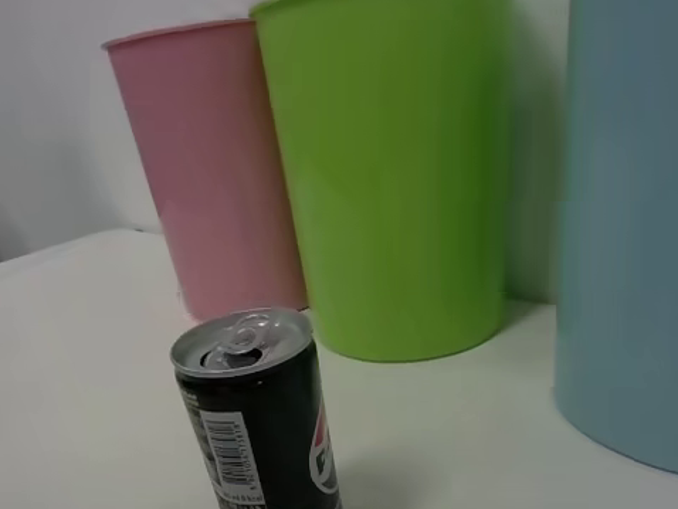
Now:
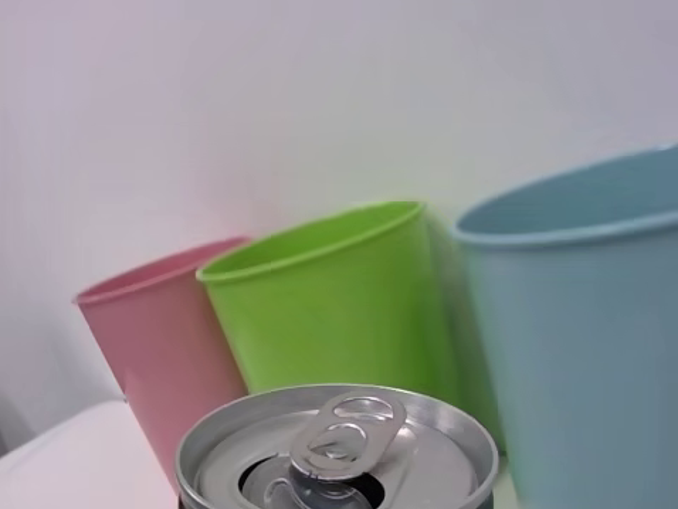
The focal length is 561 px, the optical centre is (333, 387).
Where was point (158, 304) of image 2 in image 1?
[200, 50]
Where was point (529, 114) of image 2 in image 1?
out of view
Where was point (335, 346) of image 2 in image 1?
[398, 97]
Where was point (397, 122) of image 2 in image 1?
out of view
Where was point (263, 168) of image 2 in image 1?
out of view
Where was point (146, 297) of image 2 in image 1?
[189, 39]
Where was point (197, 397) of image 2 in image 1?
[226, 173]
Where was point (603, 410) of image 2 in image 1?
out of view
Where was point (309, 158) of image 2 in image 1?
out of view
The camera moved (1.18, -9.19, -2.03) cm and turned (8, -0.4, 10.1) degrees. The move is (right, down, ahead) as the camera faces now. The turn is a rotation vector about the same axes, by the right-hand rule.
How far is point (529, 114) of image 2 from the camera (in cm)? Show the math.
Same point in image 1: out of view, so can't triangulate
Depth ≈ 33.9 cm
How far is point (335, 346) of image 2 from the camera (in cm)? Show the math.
Same point in image 1: (398, 97)
Lens distortion: small
Corrected for the turn = (398, 97) rotated by (-8, 0.4, -10.1) degrees = (356, 183)
Shift in y = 183 - 346 = -163 px
Pixels from centre = 183 - 387 = -204 px
Depth = (focal length × move down - pixels from centre × move ahead) / shift = (561 × (-9.19) - (-204) × (-2.03)) / (-163) = (-5155.59 - 414.12) / (-163) = -5569.71 / (-163) = 34.2 cm
